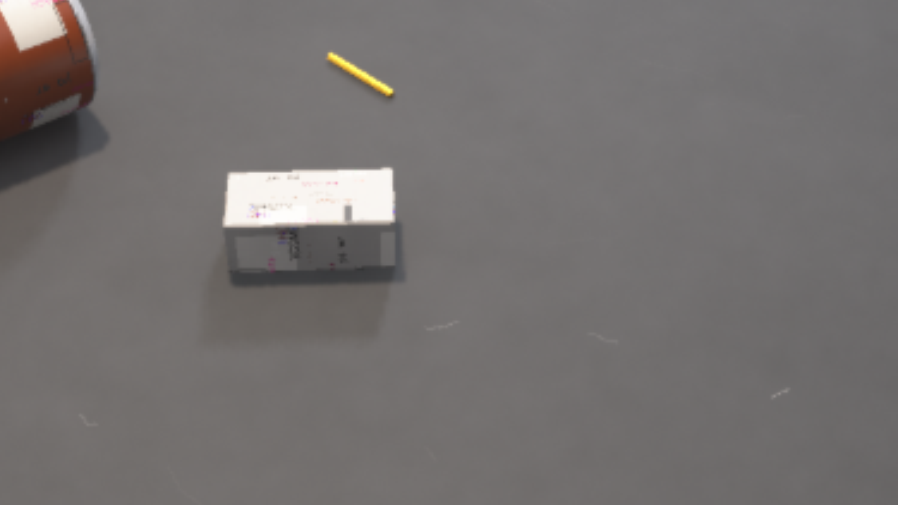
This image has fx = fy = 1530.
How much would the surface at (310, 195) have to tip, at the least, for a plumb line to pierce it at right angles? 0 degrees
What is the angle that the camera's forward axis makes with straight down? 49 degrees
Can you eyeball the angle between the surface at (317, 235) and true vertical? 2 degrees
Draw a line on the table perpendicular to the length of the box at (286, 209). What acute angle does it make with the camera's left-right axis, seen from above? 87 degrees
